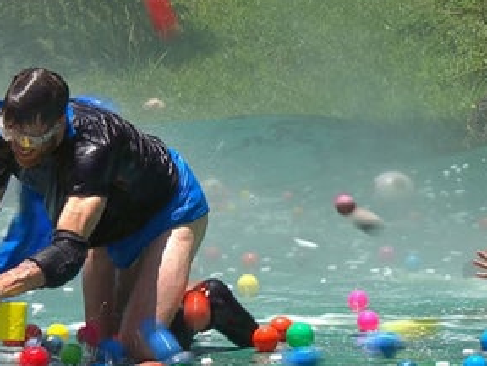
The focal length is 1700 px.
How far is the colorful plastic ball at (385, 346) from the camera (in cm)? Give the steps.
Edges: (363, 342), (403, 347)
Physical span ≈ 20.9 cm
Apparent span = √((403 − 363)² + (347 − 342)²) = 40 px
Depth = focal length × physical span / apparent span = 1700 × 20.9 / 40 = 888.2 cm
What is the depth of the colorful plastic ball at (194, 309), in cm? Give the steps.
Edges: (197, 286), (195, 332)
Physical span ≈ 23.8 cm
Apparent span = √((197 − 195)² + (332 − 286)²) = 46 px
Depth = focal length × physical span / apparent span = 1700 × 23.8 / 46 = 879.6 cm
